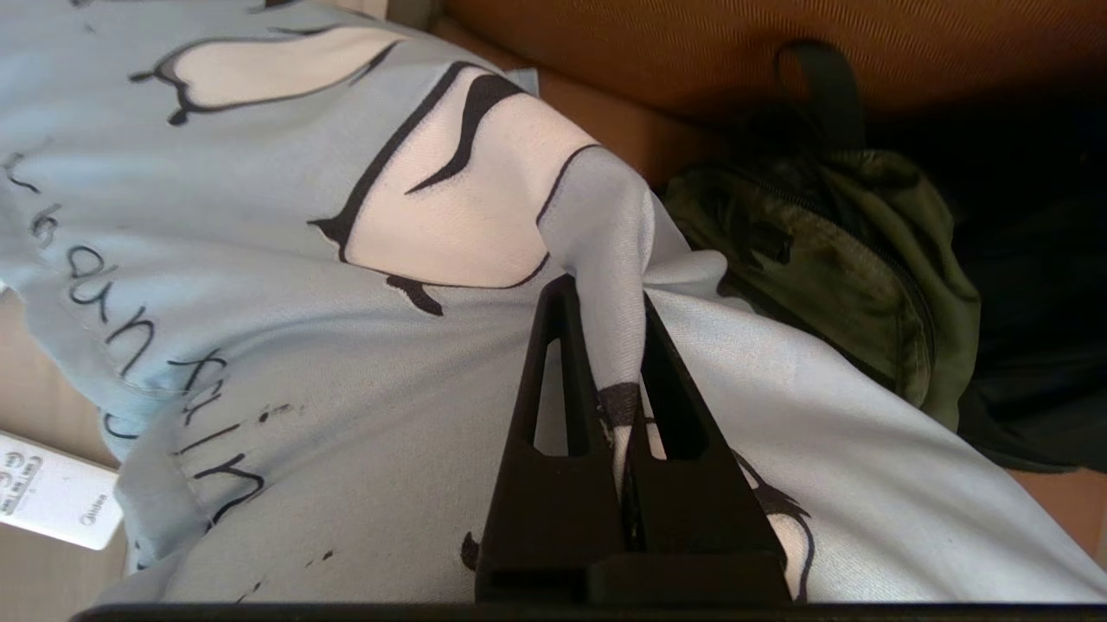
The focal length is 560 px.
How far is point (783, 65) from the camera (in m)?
0.349
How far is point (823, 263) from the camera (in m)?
0.374
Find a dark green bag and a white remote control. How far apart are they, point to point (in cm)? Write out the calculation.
Dark green bag: at (847, 258), depth ≈ 35.5 cm
White remote control: at (51, 502), depth ≈ 35.7 cm
Gap across the image ≈ 53.6 cm
Depth gap = 35.7 - 35.5 = 0.2 cm
Total distance = √(gap across the image² + depth gap²) = √(53.6² + 0.2²) = 53.6 cm
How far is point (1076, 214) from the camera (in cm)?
31.6
